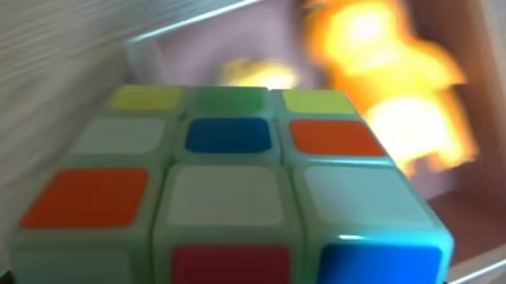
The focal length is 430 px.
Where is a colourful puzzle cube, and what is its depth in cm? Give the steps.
Position in the image: (226, 234)
Edge pixels: (154, 244), (302, 244)
Size in pixels = 302 - 154 = 148 px
Real size: about 1.8 cm
Depth = focal length * real size / size in pixels = 430 * 1.8 / 148 = 5.2 cm
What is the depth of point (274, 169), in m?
0.07
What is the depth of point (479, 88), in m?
0.27
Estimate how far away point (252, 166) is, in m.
0.07
